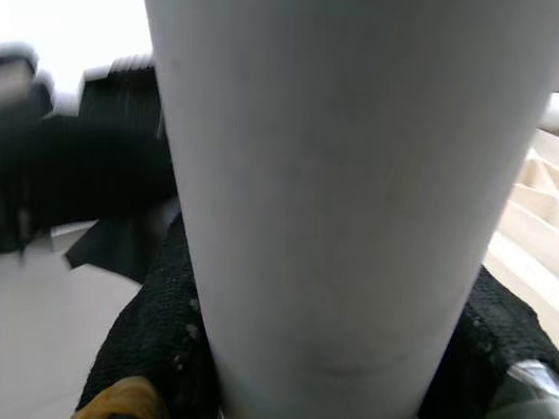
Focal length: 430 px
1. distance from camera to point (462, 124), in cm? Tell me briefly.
It's about 4.3 cm away.
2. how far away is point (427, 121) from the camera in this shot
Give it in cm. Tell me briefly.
Point (427, 121) sits about 4.2 cm away.
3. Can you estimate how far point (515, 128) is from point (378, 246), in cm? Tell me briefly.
About 1.9 cm apart.
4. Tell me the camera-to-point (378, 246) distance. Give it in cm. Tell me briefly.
Point (378, 246) sits about 5.1 cm away.
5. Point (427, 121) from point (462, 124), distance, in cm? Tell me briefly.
Estimated: 0.4 cm.
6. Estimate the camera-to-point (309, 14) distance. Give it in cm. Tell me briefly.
3.8 cm, roughly.
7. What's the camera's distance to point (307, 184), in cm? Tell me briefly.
The camera is 4.7 cm from point (307, 184).
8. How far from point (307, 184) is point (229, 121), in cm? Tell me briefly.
It comes to 1.1 cm.
